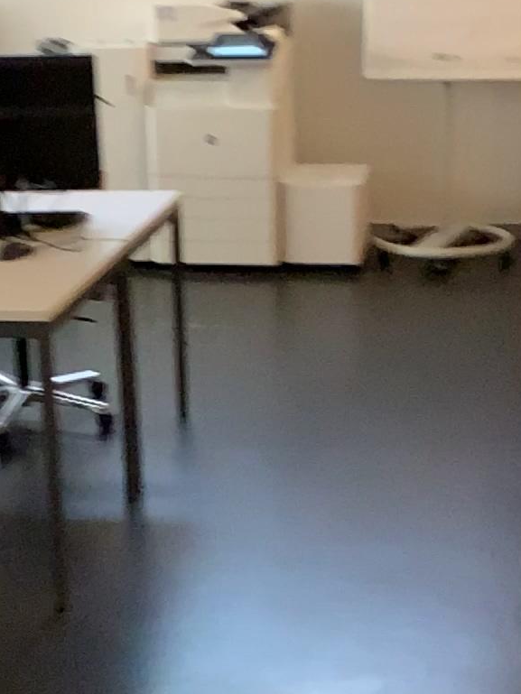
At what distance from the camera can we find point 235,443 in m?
4.29

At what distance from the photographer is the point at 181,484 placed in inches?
157

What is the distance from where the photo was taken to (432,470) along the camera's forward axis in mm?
4144

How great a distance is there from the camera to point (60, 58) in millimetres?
3960

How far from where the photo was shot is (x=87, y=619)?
10.7 ft
